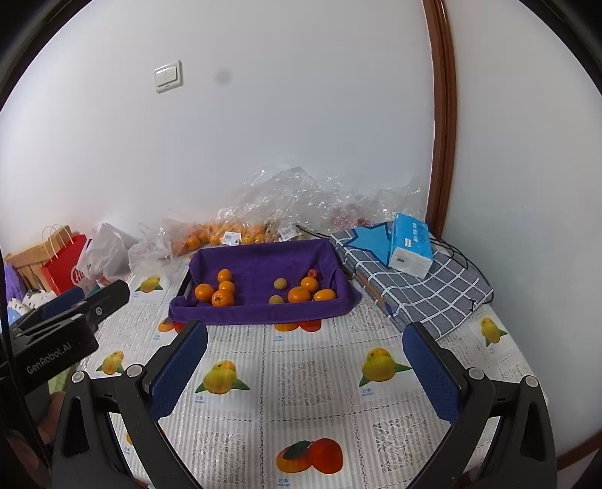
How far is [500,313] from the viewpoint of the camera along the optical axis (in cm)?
41.8

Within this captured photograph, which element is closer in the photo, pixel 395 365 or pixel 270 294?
pixel 395 365

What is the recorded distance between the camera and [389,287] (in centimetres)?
38.6

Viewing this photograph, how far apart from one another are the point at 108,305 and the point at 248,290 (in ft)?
1.185

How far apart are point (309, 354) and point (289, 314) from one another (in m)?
0.080

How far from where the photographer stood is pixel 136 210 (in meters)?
0.658

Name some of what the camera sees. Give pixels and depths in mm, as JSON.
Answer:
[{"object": "purple towel", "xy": [260, 259], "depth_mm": 554}, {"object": "fruit-print cloth", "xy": [301, 377], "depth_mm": 302}, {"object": "blue tissue box", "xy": [411, 244], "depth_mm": 437}]

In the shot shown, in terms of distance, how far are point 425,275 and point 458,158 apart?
0.403m

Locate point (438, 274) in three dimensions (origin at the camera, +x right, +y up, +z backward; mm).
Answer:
(299, -63, -439)

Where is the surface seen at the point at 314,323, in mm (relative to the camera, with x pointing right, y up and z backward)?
(23, -138, -391)

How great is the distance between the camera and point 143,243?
50.1 cm

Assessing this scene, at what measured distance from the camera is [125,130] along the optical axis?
0.513m

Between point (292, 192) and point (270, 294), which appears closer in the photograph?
point (270, 294)

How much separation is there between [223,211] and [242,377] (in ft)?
1.595

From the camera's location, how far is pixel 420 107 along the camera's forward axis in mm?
546

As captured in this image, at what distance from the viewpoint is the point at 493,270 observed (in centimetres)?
45.5

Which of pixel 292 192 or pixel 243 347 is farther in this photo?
pixel 292 192

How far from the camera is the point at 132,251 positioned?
0.452m
